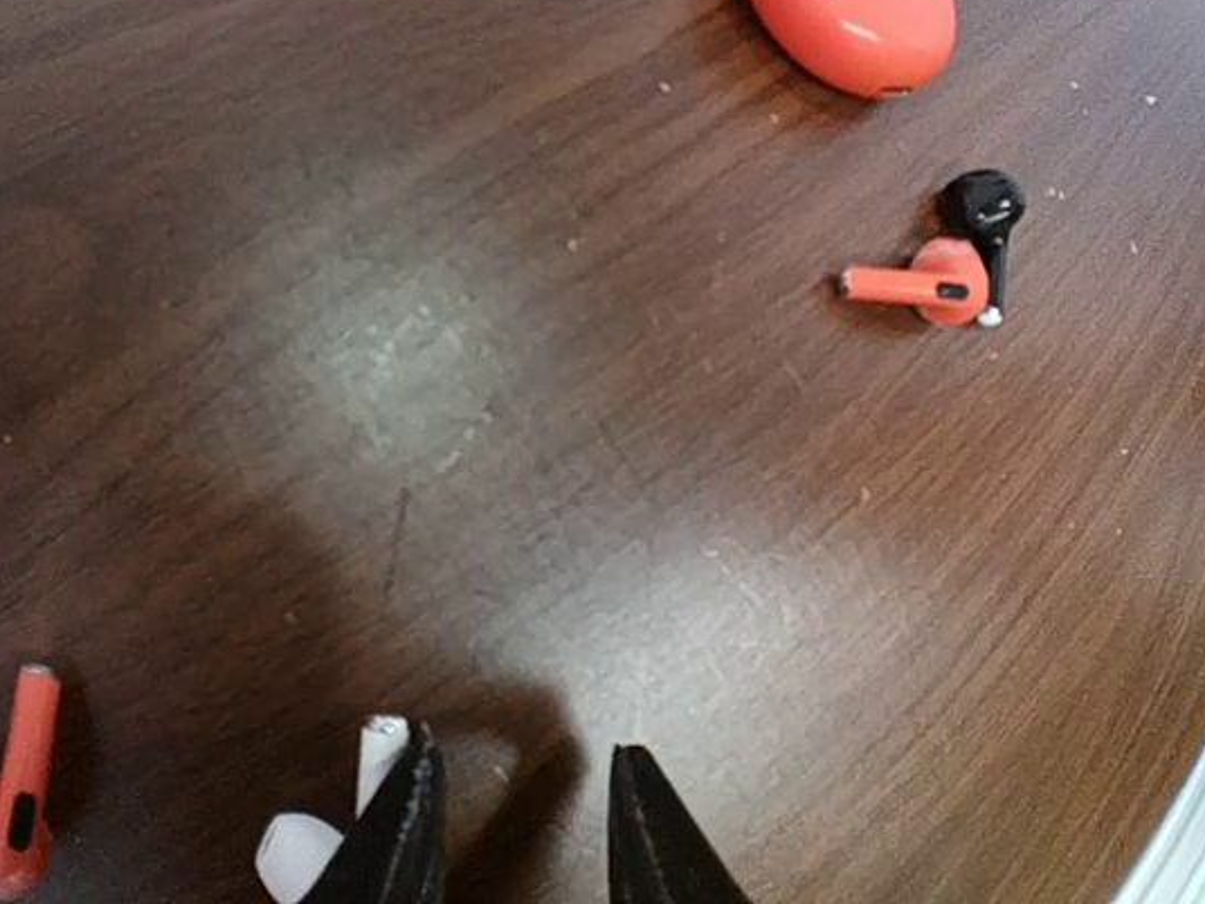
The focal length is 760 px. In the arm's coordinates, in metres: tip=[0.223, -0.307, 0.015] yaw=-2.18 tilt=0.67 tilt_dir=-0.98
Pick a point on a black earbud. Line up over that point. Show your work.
Black earbud: at (981, 205)
Going straight down, the gripper lands at: (515, 767)
Error right in the picture ≈ 0.092 m
Error up in the picture ≈ 0.095 m
Picture right, in the arm's axes = (cos(yaw), sin(yaw)) = (cos(-2.18), sin(-2.18)) = (-0.572, -0.820)
Picture up, in the arm's axes = (-sin(yaw), cos(yaw)) = (0.820, -0.572)
Move = error right · picture right + error up · picture up = 0.092 · (-0.572, -0.820) + 0.095 · (0.820, -0.572) = (0.025, -0.130) m
New position = tip + move = (0.223, -0.307) + (0.025, -0.130) = (0.248, -0.437) m
Length of the move = √(0.025² + (-0.130)²) = 0.132 m
Lined up to begin with (within 0.02 m)? 0.132 ≥ 0.02, so no
